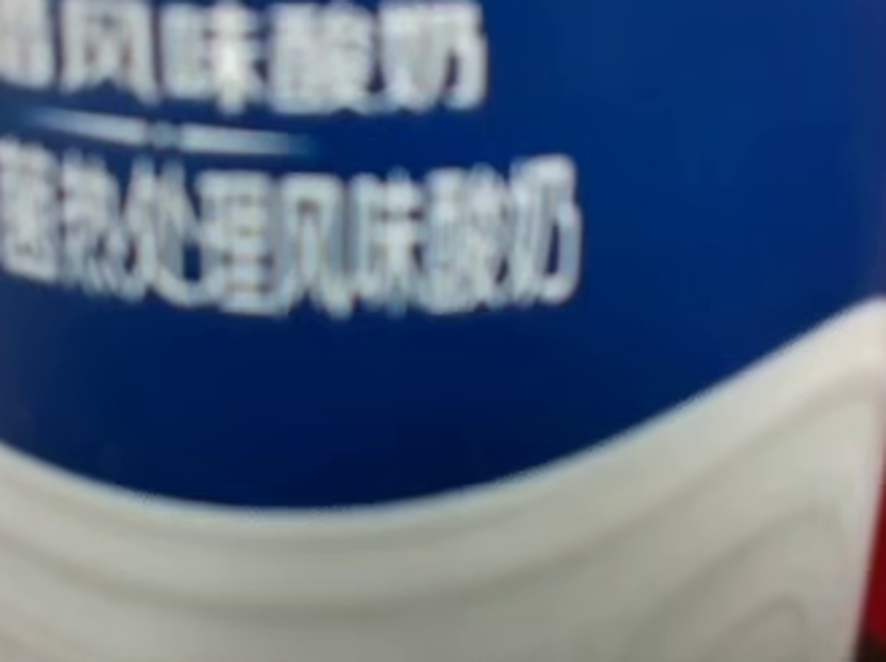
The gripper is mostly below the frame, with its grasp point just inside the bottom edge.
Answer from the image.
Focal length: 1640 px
> On the wrist camera, does the arm need to shift up or down to be pointed dead at the bottle?
up
> From the camera, how far is the bottle (inches)? Roughly is fine.
2 inches
